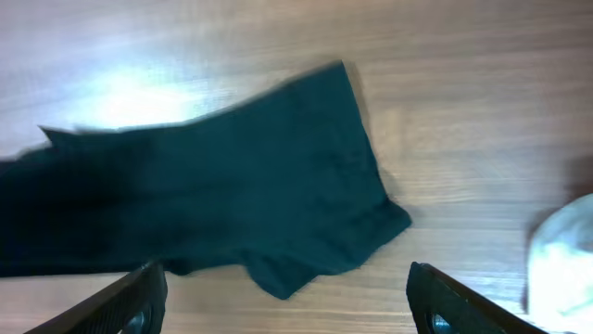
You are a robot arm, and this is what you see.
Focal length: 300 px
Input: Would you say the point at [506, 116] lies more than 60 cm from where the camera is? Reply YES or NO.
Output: NO.
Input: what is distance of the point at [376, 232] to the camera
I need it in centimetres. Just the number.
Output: 32.1
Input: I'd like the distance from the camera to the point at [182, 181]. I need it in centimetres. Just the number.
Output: 35.9
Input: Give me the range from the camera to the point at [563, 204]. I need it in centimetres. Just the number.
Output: 28.8
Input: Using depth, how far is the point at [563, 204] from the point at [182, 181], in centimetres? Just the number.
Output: 40.2
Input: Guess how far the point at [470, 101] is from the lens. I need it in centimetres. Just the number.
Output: 29.5
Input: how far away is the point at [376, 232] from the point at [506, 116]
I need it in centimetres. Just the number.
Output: 17.1
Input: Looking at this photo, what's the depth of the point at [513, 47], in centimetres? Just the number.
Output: 28.4
